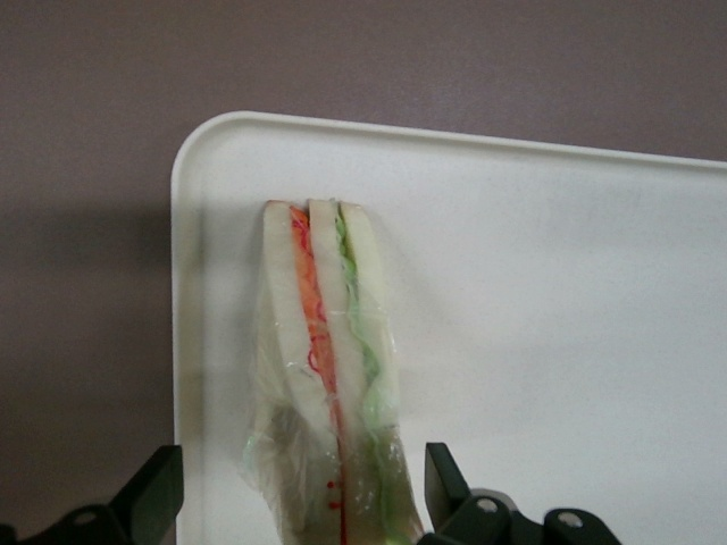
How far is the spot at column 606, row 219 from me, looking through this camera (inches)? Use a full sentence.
From where the picture was taken, the spot at column 606, row 219 is about 9.4 in away.
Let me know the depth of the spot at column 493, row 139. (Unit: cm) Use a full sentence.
The spot at column 493, row 139 sits 21.9 cm from the camera.
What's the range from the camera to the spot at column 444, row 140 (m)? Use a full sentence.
Seen from the camera, the spot at column 444, row 140 lies at a depth of 0.220 m.
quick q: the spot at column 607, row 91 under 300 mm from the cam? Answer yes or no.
yes
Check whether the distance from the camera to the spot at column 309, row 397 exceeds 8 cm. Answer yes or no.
yes
